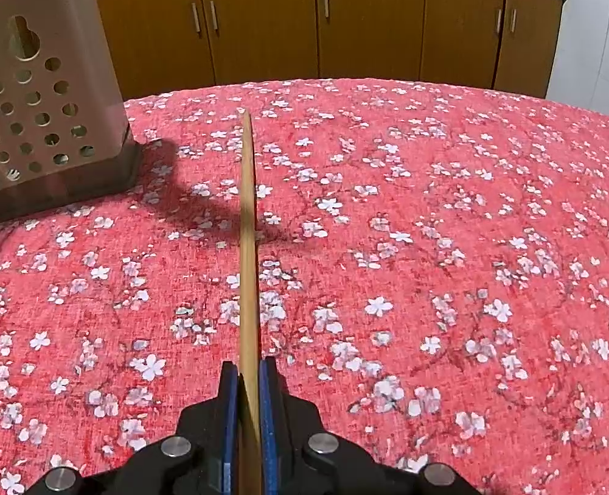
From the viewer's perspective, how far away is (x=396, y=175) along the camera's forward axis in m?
0.21

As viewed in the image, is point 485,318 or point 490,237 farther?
point 490,237

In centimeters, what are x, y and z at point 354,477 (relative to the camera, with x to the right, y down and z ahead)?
(1.2, 4.6, 6.6)

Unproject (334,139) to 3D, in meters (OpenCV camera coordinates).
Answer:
(0.021, -0.071, 0.241)

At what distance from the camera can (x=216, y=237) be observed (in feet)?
0.57

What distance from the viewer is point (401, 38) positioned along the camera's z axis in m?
1.22

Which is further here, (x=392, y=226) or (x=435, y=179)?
(x=435, y=179)

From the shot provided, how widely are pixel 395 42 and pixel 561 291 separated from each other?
1.36 metres

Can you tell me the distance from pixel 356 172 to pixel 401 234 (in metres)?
0.06

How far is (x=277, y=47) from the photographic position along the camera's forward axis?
3.895 ft

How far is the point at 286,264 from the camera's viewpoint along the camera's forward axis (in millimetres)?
163

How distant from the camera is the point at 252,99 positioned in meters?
0.29

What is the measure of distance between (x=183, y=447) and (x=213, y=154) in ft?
0.62

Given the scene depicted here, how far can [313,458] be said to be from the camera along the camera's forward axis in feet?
0.24

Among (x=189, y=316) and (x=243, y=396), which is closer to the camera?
(x=243, y=396)

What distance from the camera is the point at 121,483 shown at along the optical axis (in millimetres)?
57

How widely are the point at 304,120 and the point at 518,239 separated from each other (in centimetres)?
16.3

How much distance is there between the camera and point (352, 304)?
5.85 inches

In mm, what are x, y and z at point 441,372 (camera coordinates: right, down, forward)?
(52, 45, 127)

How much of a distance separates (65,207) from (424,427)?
222mm

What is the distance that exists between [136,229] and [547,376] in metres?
0.20

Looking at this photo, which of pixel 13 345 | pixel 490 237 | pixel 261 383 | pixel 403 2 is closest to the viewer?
pixel 261 383

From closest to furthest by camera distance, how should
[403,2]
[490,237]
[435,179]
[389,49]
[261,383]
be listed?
[261,383], [490,237], [435,179], [403,2], [389,49]
